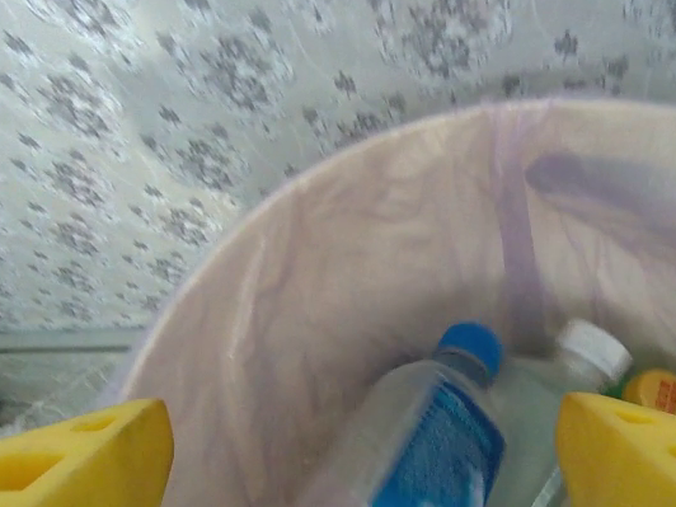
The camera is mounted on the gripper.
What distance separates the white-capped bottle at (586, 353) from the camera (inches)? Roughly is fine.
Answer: about 9 in
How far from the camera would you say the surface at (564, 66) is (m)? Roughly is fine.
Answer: about 0.25 m
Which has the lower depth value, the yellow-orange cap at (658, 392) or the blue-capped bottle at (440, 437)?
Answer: the blue-capped bottle
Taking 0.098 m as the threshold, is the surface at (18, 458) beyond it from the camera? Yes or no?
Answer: no
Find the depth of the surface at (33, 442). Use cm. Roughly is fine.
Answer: about 8 cm
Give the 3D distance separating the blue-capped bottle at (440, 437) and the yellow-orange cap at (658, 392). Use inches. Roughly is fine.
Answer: about 5 in
